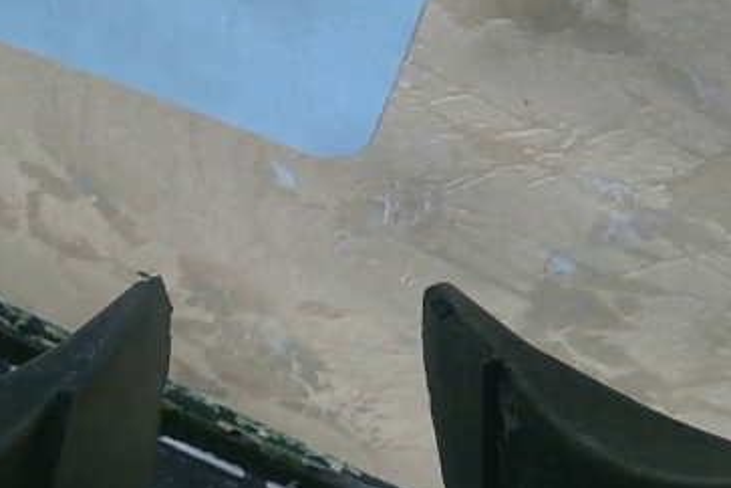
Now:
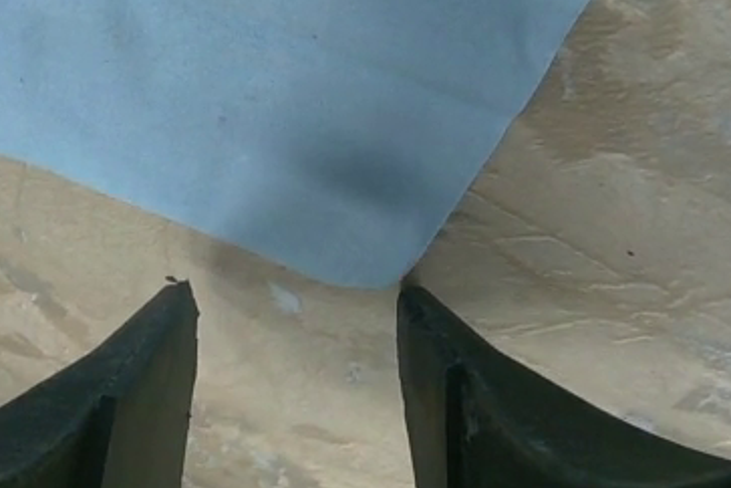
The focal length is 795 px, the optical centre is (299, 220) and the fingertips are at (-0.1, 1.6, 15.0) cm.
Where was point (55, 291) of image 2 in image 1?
[110, 191]
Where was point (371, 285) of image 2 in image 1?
[346, 153]
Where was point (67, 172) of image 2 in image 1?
[121, 79]
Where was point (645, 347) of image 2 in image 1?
[553, 187]
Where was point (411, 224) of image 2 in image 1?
[369, 96]
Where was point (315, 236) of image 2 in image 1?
[301, 115]
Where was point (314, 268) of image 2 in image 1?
[303, 143]
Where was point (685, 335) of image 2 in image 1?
[580, 172]
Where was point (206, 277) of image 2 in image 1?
[223, 163]
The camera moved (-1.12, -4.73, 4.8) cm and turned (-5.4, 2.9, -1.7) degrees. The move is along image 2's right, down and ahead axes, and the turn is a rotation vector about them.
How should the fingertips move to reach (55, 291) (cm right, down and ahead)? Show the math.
In image 1: (110, 191)
Lens distortion: small
With the camera's turn undone = (110, 191) rotated by (5.4, -2.9, 1.7) degrees = (67, 108)
Parallax in y = 108 - 291 = -183 px
Pixels from centre = 108 - 220 = -112 px
Depth = (focal length × move down - pixels from centre × move ahead) / parallax = (795 × (-4.73) - (-112) × 4.8) / (-183) = (-3760.35 - (-537.6)) / (-183) = -3222.75 / (-183) = 17.6 cm
Right of the camera = (x - centre x) × depth / focal length = (55 - 299) × 17.6 / 795 = -5.4 cm
Down from the camera = (y - centre y) × depth / focal length = (291 - 220) × 17.6 / 795 = 1.6 cm
Offset = (right, down, depth) - fingertips = (-5.4, 1.6, 17.6) - (-0.1, 1.6, 15.0) = (-5.3, 0.0, 2.6) cm
Between the fingers? no
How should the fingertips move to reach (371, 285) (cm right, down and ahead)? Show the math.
In image 1: (346, 153)
Lens distortion: small
With the camera's turn undone = (346, 153) rotated by (5.4, -2.9, 1.7) degrees = (309, 78)
Parallax in y = 78 - 285 = -207 px
Pixels from centre = 78 - 220 = -142 px
Depth = (focal length × move down - pixels from centre × move ahead) / parallax = (795 × (-4.73) - (-142) × 4.8) / (-207) = (-3760.35 - (-681.6)) / (-207) = -3078.75 / (-207) = 14.9 cm
Right of the camera = (x - centre x) × depth / focal length = (371 - 299) × 14.9 / 795 = 1.3 cm
Down from the camera = (y - centre y) × depth / focal length = (285 - 220) × 14.9 / 795 = 1.2 cm
Offset = (right, down, depth) - fingertips = (1.3, 1.2, 14.9) - (-0.1, 1.6, 15.0) = (1.4, -0.4, -0.1) cm
Between the fingers? yes
